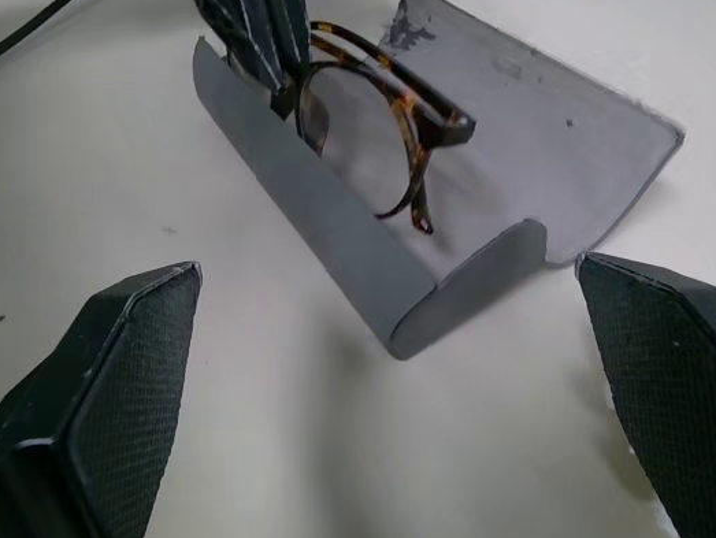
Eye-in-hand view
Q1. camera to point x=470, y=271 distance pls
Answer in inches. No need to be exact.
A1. 6in.

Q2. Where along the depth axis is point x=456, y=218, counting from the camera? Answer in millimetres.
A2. 206mm.

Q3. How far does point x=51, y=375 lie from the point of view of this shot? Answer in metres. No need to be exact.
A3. 0.06m.

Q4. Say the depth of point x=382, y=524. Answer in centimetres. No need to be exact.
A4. 14cm.

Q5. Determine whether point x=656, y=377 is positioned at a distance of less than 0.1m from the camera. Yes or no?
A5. Yes.

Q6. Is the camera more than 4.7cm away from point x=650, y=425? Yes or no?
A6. Yes.

